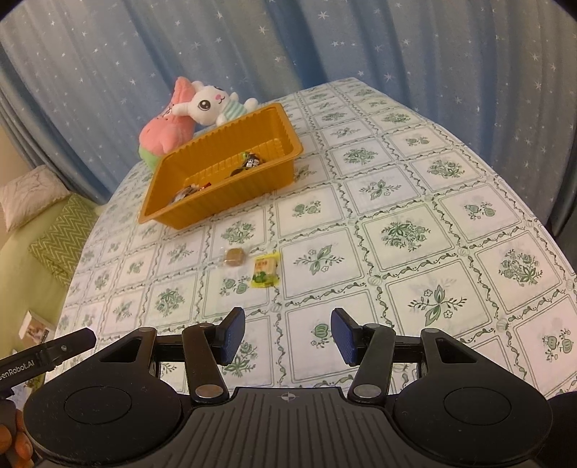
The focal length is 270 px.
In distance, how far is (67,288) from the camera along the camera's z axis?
1030 millimetres

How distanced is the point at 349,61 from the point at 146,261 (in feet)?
2.561

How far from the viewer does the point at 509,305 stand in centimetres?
17.9

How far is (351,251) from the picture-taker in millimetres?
284

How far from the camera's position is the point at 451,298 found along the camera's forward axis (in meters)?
0.210

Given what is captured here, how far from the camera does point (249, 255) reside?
1.095ft

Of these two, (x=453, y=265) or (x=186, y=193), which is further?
(x=186, y=193)

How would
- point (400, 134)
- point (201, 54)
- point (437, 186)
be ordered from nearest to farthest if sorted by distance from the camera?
point (437, 186), point (400, 134), point (201, 54)

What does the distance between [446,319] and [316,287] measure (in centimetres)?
13.2

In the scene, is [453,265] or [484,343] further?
[453,265]

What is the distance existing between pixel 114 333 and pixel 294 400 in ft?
1.258

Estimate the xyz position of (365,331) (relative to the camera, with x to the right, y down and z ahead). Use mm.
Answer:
(29, 31, 95)

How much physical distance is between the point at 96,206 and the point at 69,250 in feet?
1.055

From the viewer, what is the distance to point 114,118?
88.2 cm

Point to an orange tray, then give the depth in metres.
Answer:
[224,202], 0.394 metres

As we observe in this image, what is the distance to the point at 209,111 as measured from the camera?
545mm

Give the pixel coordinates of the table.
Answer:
(451, 230)

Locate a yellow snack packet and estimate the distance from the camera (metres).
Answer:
(266,274), 0.292 metres

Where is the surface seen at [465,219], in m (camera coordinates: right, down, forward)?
(0.199, -0.033, 0.254)

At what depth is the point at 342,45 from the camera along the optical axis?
2.065 ft
